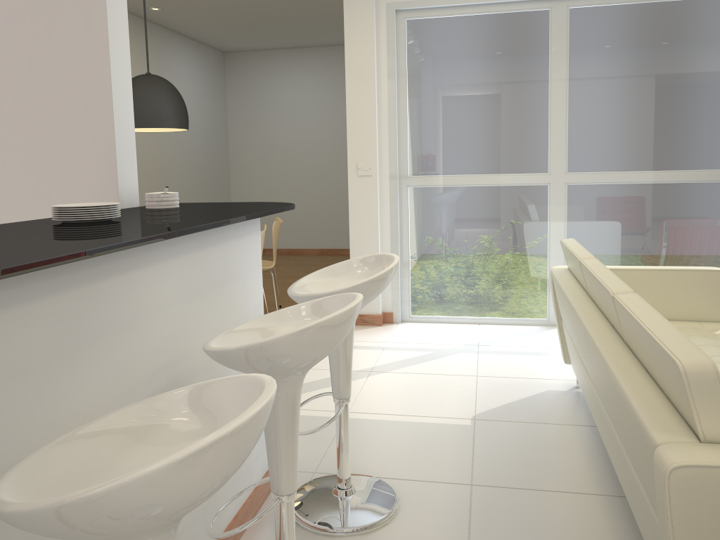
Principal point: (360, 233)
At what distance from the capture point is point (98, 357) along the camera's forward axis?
4.90 feet

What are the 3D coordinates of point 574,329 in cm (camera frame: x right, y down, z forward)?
(99, 44, 287)

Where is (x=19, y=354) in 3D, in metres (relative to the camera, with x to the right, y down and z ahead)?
(-0.68, 0.24, 1.24)

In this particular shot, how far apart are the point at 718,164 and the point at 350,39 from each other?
307 centimetres

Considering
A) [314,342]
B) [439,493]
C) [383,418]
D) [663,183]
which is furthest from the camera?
[663,183]

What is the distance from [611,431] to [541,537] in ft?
1.55

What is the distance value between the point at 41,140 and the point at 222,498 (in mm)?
1692

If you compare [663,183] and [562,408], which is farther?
[663,183]

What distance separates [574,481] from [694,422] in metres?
1.43

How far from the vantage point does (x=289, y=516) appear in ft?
5.78

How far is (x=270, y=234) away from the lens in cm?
991

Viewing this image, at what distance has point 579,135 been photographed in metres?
5.02

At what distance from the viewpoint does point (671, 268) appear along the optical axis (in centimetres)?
356

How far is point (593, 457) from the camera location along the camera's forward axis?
289cm

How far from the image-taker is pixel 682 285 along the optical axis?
356cm

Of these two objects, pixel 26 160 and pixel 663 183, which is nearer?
pixel 26 160

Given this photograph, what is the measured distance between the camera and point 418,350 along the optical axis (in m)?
4.62

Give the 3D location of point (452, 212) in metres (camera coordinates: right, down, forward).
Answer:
(0.79, -0.17, 5.29)

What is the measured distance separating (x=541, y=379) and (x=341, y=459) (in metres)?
1.90

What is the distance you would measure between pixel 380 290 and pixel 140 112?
3.25m

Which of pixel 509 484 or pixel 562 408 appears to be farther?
pixel 562 408

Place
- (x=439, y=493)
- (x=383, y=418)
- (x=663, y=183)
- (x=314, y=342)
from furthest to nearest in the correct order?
(x=663, y=183), (x=383, y=418), (x=439, y=493), (x=314, y=342)

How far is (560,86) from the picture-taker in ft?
16.4
